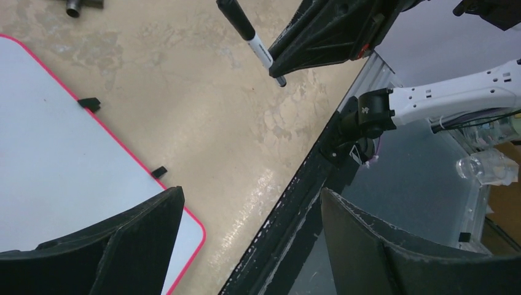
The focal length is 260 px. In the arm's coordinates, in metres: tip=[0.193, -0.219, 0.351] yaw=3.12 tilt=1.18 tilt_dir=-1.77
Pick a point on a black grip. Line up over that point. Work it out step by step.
Black grip: pixel (244, 26)
Where the gripper would land: (176, 218)
Error right in the picture: about -0.006 m, after correcting for the viewing angle (in raw pixels, the point is right of the landing spot)
Error up in the picture: about 0.114 m
Picture right, in the arm's axes = (cos(yaw), sin(yaw)) = (cos(3.12), sin(3.12)) = (-1.000, 0.022)
Picture up, in the arm's axes = (-sin(yaw), cos(yaw)) = (-0.022, -1.000)
Move = error right * picture right + error up * picture up = -0.006 * (-1.000, 0.022) + 0.114 * (-0.022, -1.000) = (0.003, -0.114) m
Target = tip + move = (0.193, -0.219) + (0.003, -0.114) = (0.196, -0.333) m
Length of the move = sqrt(0.003^2 + (-0.114)^2) = 0.114 m
Lined up to begin with (within 0.02 m)? 0.114 >= 0.02, so no
